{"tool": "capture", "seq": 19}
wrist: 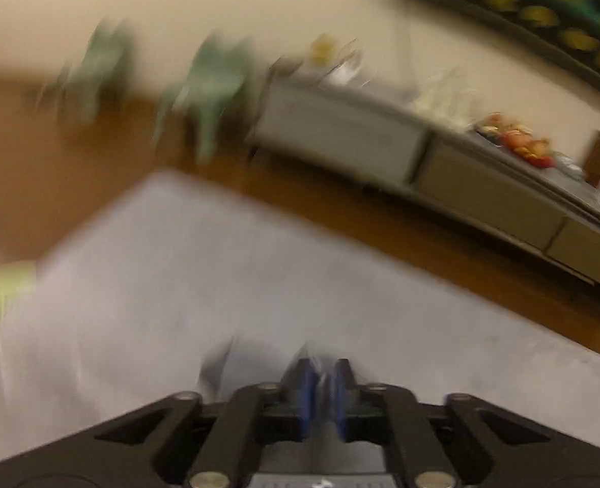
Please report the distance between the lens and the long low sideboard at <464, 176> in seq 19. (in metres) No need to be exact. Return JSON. {"value_m": 1.2}
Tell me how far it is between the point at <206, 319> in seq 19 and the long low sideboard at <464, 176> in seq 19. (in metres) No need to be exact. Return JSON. {"value_m": 1.1}
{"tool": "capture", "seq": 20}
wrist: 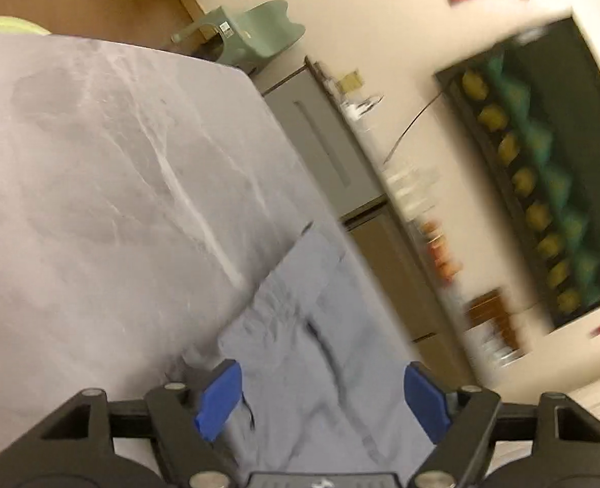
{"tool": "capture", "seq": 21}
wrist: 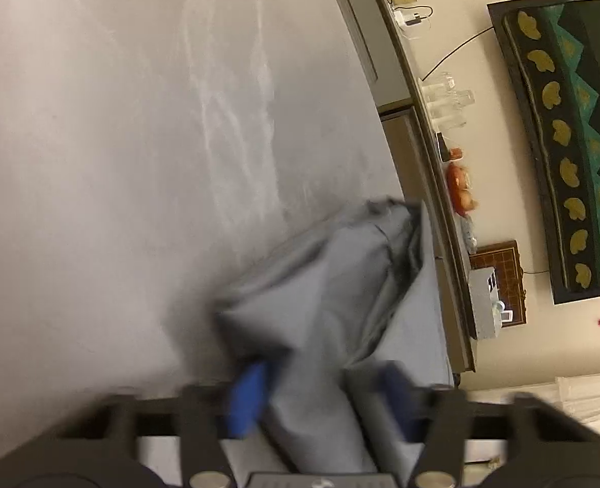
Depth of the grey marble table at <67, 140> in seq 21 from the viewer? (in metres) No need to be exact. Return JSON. {"value_m": 0.1}
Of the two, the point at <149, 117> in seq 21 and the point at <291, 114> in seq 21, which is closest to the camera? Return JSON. {"value": "point at <149, 117> in seq 21"}
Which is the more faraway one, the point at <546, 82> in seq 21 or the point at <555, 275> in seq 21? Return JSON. {"value": "point at <555, 275> in seq 21"}
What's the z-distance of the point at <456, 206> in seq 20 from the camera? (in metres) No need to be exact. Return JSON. {"value_m": 1.7}
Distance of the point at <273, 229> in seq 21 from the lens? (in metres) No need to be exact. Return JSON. {"value_m": 0.2}
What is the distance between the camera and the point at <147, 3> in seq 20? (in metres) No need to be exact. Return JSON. {"value_m": 1.4}
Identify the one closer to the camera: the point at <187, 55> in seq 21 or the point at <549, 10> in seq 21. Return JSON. {"value": "point at <187, 55> in seq 21"}
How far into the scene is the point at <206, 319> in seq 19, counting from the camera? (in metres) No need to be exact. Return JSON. {"value_m": 0.4}
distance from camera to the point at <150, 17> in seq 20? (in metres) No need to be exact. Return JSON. {"value_m": 1.4}
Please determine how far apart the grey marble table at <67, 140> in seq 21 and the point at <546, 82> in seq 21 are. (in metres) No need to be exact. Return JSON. {"value_m": 1.7}
